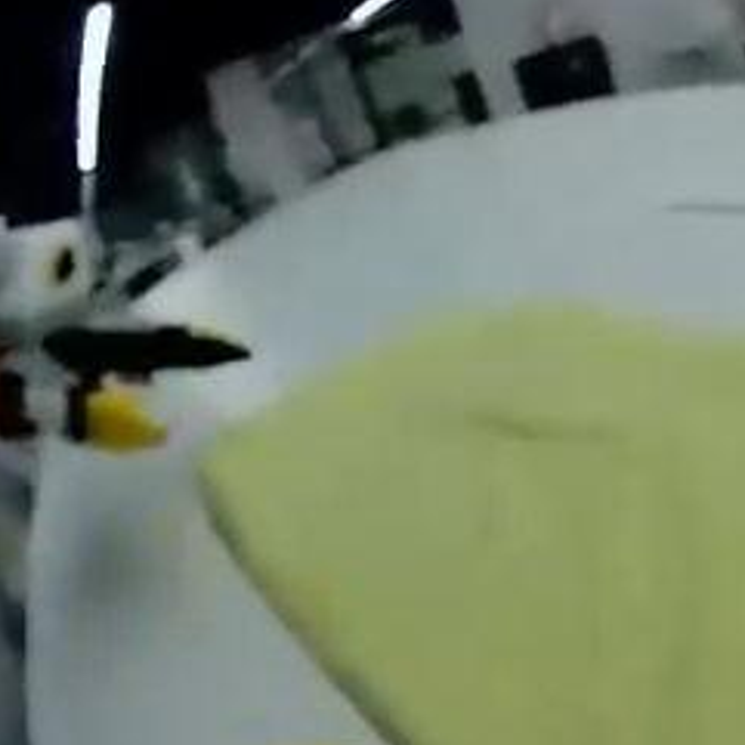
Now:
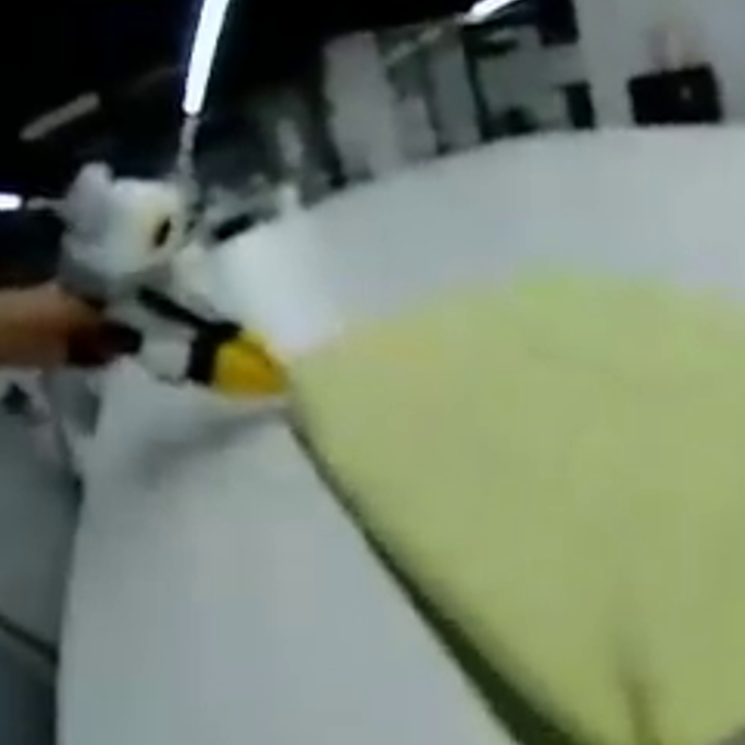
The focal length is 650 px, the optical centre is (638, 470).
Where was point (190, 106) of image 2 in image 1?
[84, 164]
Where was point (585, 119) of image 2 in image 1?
[477, 109]
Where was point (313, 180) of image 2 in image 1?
[215, 216]
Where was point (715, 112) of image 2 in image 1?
[608, 83]
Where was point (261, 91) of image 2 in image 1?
[152, 138]
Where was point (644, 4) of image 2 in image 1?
out of view
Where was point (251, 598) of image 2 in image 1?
[214, 738]
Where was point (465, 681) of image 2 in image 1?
out of view
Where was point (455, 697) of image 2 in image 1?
out of view
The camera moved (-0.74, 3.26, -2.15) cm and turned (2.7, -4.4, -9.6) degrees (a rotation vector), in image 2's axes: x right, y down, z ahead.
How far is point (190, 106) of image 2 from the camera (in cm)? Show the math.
In image 1: (84, 164)
Lens distortion: too large to triangulate
Depth by eye: about 364.0 cm
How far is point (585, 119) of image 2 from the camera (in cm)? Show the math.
In image 1: (477, 109)
Lens distortion: too large to triangulate
Depth by eye: about 328.5 cm
